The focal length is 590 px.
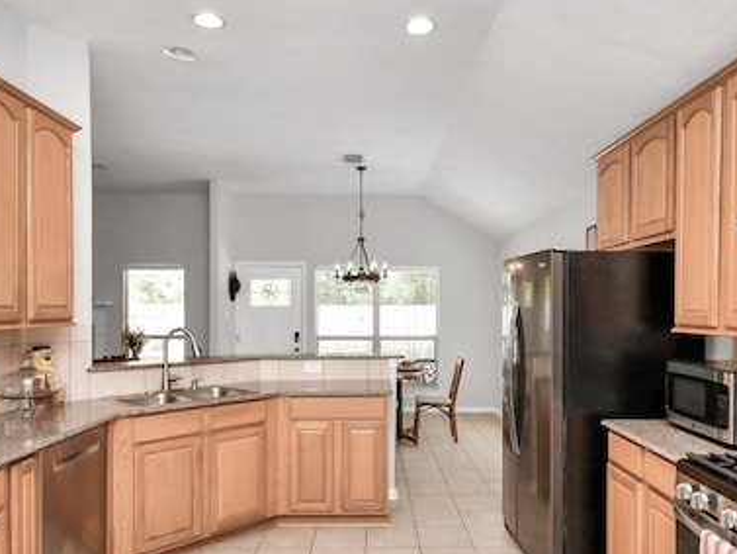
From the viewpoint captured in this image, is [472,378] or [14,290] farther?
[472,378]

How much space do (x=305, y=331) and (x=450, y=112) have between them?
403 cm

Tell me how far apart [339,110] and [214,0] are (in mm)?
1722

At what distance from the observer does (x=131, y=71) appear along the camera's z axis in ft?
12.8

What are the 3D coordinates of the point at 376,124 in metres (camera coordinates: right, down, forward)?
(0.07, -1.26, 4.97)

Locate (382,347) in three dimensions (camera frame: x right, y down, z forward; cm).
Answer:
(19, 96, 787)

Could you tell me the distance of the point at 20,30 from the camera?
3.28 m

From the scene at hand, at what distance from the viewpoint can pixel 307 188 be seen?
24.8 feet

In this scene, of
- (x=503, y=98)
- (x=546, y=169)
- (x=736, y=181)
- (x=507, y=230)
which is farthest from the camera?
(x=507, y=230)

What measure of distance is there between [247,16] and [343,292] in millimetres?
4990

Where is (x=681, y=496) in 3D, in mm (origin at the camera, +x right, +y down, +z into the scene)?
(1081, 758, 1966)

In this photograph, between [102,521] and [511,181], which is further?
[511,181]

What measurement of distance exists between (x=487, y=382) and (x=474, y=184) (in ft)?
9.72

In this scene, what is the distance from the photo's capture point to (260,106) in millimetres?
4562

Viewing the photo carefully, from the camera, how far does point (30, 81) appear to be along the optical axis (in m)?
3.35

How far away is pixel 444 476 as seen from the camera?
4884 mm

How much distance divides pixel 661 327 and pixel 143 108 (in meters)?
3.94

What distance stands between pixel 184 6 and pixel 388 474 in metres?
3.00

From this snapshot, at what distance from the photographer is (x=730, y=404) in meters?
2.19

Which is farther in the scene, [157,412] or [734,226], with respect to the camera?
[157,412]

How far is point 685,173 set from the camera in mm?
2567

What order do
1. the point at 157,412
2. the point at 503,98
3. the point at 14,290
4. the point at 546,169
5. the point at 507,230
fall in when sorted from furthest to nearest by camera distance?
the point at 507,230 → the point at 546,169 → the point at 503,98 → the point at 157,412 → the point at 14,290

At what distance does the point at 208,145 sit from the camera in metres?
5.65
